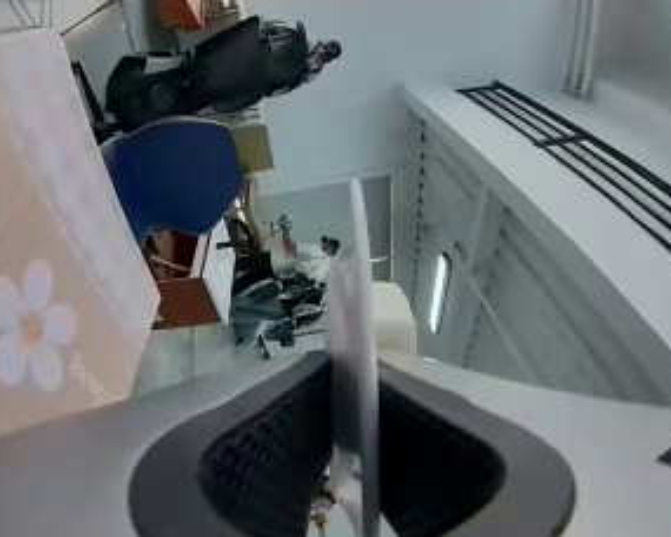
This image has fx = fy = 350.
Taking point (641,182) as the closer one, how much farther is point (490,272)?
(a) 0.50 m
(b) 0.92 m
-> (b)
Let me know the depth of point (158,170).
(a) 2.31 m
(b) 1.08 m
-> (b)
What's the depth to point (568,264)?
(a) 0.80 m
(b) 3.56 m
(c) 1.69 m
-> (c)
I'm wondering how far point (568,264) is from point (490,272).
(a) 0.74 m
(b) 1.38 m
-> (b)
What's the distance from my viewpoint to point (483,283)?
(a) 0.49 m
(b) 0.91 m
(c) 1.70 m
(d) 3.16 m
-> (d)
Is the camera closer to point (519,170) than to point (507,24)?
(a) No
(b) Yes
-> (b)
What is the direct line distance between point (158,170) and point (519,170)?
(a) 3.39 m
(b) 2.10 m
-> (b)
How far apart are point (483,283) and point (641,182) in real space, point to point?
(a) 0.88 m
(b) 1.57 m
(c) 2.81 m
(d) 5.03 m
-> (b)
